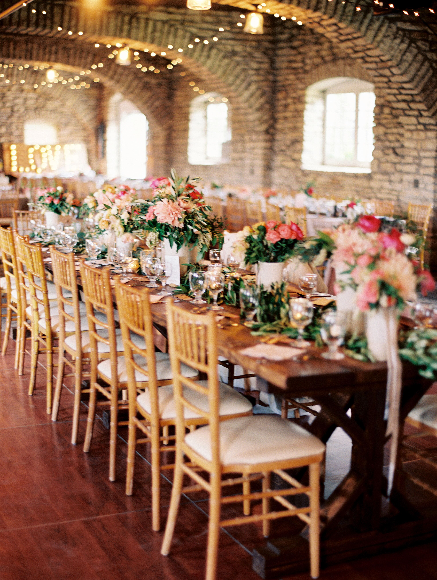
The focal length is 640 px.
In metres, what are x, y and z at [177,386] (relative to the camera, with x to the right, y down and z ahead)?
(-0.16, 0.37, 2.46)

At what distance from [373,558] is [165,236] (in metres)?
1.97

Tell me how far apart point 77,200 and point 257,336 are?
11.8 feet

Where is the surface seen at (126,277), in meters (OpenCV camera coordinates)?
(-0.55, -0.08, 3.86)

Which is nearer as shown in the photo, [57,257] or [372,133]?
[57,257]

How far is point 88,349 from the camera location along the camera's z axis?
3549 millimetres

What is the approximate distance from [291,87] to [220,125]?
269 cm

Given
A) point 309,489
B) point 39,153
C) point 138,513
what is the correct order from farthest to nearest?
1. point 39,153
2. point 138,513
3. point 309,489

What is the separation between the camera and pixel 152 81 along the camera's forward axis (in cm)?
1420

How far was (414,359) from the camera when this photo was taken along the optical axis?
2324 mm

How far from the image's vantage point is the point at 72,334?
3770mm

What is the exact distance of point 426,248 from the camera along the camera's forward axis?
26.8 feet

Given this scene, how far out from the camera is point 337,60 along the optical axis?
388 inches

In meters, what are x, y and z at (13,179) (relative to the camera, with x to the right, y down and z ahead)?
(-5.60, -3.04, 17.48)

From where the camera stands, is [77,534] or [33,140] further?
[33,140]

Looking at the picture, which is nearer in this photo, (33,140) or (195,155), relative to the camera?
(195,155)

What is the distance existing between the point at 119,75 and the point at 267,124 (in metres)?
4.03

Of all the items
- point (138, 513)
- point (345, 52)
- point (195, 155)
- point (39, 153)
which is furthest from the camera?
point (39, 153)

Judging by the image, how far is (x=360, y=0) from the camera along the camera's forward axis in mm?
8000

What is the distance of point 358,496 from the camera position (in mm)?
2492

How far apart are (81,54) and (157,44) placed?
111 inches

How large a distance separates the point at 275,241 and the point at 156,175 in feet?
40.5

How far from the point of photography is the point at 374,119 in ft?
30.8
